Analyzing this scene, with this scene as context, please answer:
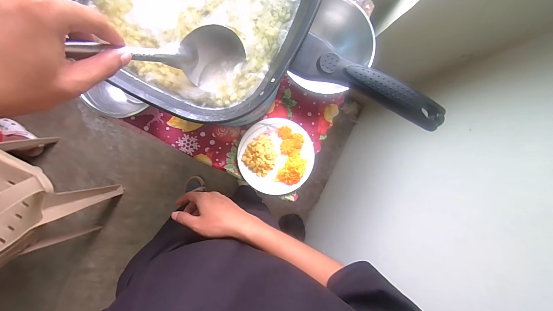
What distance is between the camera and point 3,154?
0.892 m

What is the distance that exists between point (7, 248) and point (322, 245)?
3.603 feet

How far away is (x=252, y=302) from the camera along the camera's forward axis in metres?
0.251

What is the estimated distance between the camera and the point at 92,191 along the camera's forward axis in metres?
1.130

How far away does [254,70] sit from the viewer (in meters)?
0.314

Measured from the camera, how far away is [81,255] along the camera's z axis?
1272 millimetres

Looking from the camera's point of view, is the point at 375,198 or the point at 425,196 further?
the point at 375,198

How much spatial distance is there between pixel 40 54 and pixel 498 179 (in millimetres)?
682

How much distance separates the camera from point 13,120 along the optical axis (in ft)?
4.060

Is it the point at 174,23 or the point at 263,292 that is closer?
the point at 263,292

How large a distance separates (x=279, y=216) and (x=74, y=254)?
43.29 inches

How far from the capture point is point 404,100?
10.49 inches

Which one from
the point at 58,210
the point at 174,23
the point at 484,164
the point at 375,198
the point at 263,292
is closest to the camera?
the point at 263,292

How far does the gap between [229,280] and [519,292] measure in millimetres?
427

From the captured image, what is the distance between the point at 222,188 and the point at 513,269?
1137 millimetres

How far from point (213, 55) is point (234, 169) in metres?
0.403

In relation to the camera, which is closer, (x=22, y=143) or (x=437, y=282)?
(x=437, y=282)

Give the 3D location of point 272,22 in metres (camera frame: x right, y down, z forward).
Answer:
(-0.005, -0.174, 0.316)

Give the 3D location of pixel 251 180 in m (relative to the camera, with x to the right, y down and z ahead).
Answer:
(-0.069, 0.069, 0.665)

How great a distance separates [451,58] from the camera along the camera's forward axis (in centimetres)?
75.3

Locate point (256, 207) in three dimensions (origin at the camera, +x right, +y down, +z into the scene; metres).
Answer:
(-0.108, 0.276, 1.275)

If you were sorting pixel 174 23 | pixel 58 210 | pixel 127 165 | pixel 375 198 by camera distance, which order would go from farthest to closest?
pixel 127 165, pixel 58 210, pixel 375 198, pixel 174 23

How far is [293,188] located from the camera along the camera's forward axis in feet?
2.228
